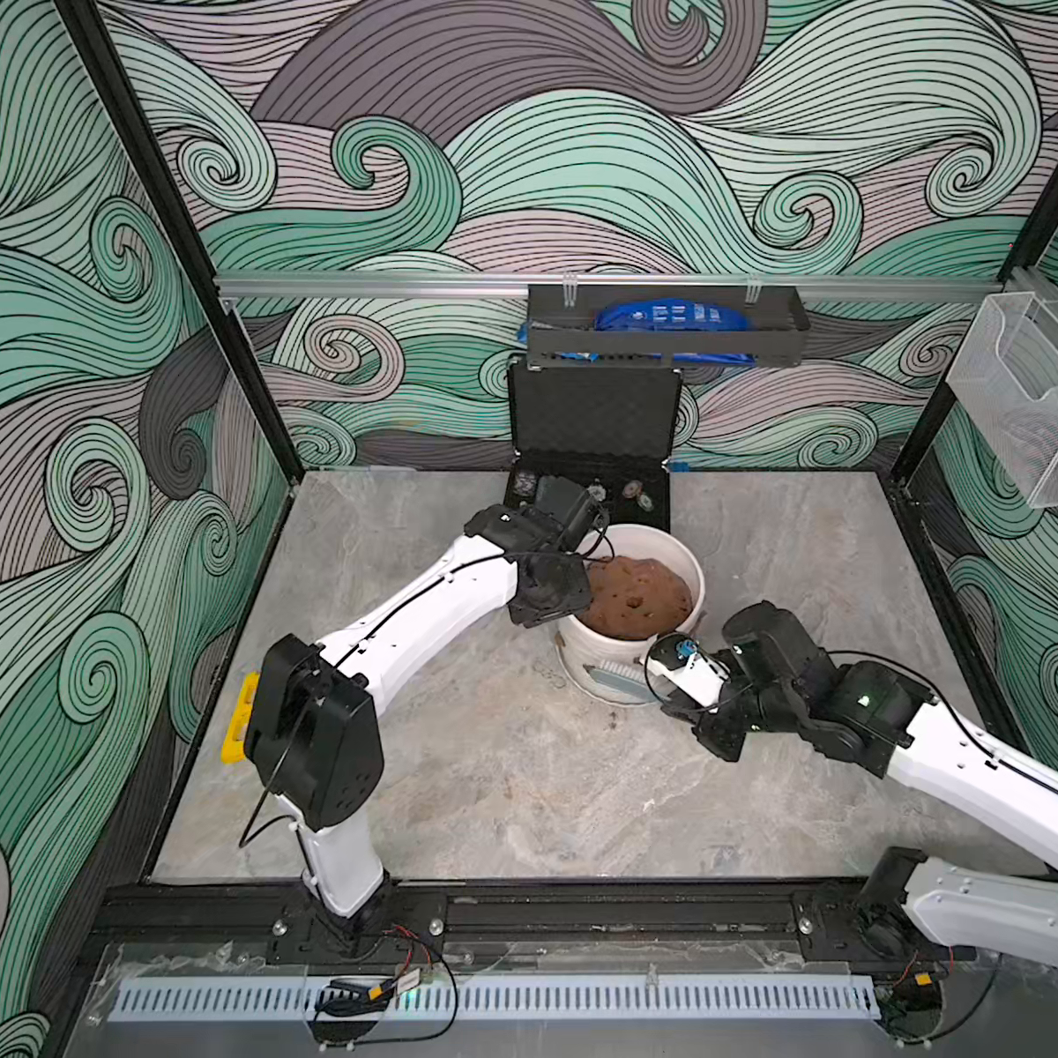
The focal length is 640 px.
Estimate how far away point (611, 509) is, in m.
1.146
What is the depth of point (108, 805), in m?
0.776
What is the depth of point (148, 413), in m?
0.854
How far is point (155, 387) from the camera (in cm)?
86.8
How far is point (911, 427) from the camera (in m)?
1.202
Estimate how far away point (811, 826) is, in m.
0.825
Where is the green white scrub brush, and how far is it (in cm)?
(620, 672), 75.0 cm
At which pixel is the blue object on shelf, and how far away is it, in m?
(617, 318), 0.946 m
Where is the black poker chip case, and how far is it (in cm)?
(611, 429), 115.2 cm
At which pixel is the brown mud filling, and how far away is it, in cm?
(638, 599), 92.0 cm
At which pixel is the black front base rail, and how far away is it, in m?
(279, 917), 0.738 m
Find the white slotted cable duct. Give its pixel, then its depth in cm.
(136, 998), 70.4 cm
